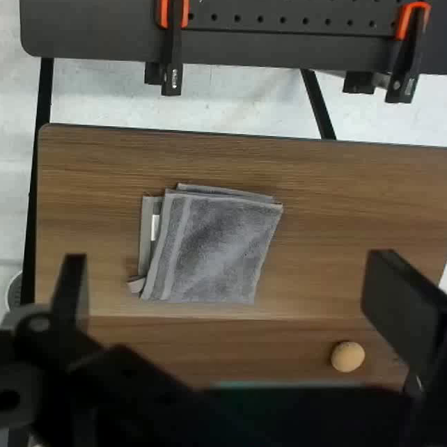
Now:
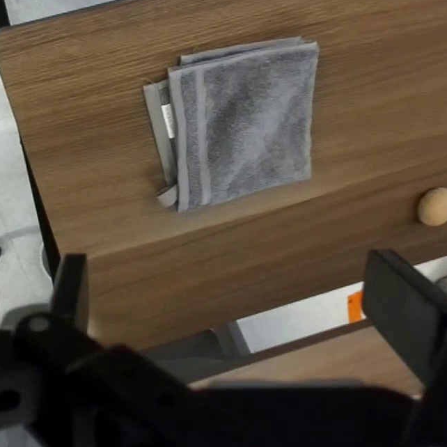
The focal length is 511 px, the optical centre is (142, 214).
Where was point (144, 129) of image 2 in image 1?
[133, 227]
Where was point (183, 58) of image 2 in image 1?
[179, 185]
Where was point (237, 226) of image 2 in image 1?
[184, 324]
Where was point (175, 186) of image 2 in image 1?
[144, 278]
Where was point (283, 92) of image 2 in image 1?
[247, 233]
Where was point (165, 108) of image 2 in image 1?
[154, 217]
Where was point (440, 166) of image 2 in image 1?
[357, 324]
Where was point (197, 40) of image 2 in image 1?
[193, 175]
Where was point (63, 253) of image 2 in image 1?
[38, 304]
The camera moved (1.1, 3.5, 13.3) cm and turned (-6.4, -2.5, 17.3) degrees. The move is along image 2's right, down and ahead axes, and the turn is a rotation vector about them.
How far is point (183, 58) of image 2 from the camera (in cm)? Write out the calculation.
Same point in image 1: (179, 185)
Lens distortion: small
Corrected for the turn = (179, 185) rotated by (6.4, 2.5, -17.3) degrees = (183, 114)
Disparity in y = 114 - 58 = 56 px
Pixels from centre = 114 - 214 = -100 px
Depth = (focal length · move down - pixels from centre · move ahead) / disparity = (511 · 3.5 - (-100) · 13.3) / 56 = (1788.5 - (-1330)) / 56 = 3118.5 / 56 = 55.7 cm
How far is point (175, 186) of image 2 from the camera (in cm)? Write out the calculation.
Same point in image 1: (144, 278)
Lens distortion: small
Corrected for the turn = (144, 278) rotated by (6.4, 2.5, -17.3) degrees = (176, 215)
Disparity in y = 215 - 186 = 29 px
Pixels from centre = 215 - 214 = 1 px
Depth = (focal length · move down - pixels from centre · move ahead) / disparity = (511 · 3.5 - 1 · 13.3) / 29 = (1788.5 - 13.3) / 29 = 1775.2 / 29 = 61.2 cm
